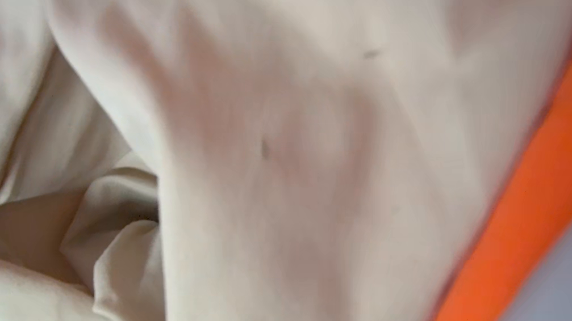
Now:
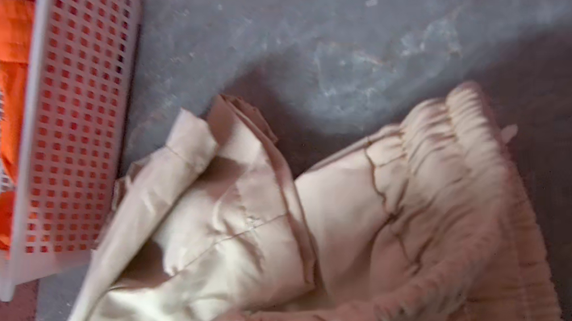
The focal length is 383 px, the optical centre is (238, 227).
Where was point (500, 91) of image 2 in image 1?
out of view
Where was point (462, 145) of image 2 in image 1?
out of view
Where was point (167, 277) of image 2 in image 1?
out of view
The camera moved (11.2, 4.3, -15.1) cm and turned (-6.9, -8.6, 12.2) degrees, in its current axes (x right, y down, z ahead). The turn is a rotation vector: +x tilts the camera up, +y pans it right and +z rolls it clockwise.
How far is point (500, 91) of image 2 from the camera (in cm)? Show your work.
Match in image 1: out of view, so can't triangulate
Estimated depth ≈ 15.5 cm
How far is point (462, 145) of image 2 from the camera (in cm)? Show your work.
Match in image 1: out of view, so can't triangulate
Estimated depth ≈ 13.8 cm
